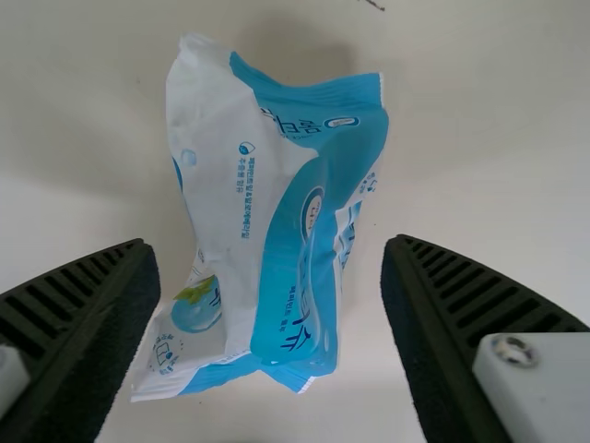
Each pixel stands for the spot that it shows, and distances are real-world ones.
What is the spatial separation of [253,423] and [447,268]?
16.2 cm

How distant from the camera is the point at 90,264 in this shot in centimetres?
10.0

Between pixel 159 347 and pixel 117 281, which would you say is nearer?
pixel 117 281

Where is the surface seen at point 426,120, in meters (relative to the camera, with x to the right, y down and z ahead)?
(0.064, -0.047, 0.176)

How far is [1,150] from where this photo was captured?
14.2 centimetres

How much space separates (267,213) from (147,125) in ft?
0.271

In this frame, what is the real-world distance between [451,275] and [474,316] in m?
0.016

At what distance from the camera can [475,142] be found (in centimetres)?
18.4

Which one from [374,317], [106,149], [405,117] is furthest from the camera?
[374,317]

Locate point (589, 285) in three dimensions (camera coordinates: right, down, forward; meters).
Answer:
(0.189, 0.045, 0.229)

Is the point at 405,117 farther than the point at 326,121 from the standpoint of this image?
Yes

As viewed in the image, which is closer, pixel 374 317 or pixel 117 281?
pixel 117 281

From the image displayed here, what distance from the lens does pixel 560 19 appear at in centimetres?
17.5

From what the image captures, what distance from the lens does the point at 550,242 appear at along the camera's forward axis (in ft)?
0.698

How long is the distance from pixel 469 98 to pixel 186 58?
13.8 cm

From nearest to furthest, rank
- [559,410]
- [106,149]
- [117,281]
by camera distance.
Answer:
1. [559,410]
2. [117,281]
3. [106,149]

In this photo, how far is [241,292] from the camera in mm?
105

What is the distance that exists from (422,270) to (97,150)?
13.5cm

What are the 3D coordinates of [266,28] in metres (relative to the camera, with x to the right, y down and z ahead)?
(-0.012, -0.079, 0.150)

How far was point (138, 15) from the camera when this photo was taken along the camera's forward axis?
13.9 centimetres

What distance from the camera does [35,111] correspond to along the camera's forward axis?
0.141 metres

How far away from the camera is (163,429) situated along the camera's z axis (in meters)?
0.192
